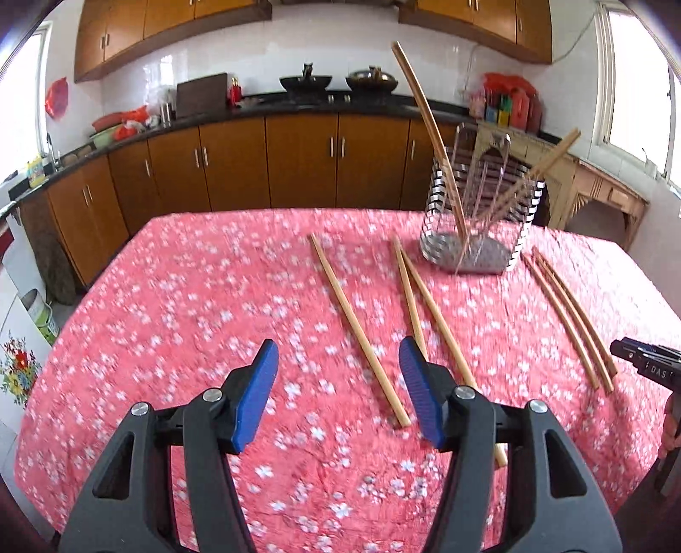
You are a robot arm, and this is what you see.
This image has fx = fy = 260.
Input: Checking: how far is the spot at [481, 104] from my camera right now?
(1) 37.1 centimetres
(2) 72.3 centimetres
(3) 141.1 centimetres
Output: 3
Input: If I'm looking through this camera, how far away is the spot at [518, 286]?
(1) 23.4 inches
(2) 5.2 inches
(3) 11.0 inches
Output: 3
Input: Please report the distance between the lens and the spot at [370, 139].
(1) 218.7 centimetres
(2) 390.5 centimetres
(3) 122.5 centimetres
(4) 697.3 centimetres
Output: 3
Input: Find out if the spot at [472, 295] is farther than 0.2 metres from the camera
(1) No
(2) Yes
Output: 2
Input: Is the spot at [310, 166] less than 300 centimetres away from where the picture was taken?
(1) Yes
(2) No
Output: 1
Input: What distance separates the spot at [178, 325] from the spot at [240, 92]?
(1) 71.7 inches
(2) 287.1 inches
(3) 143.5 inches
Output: 1
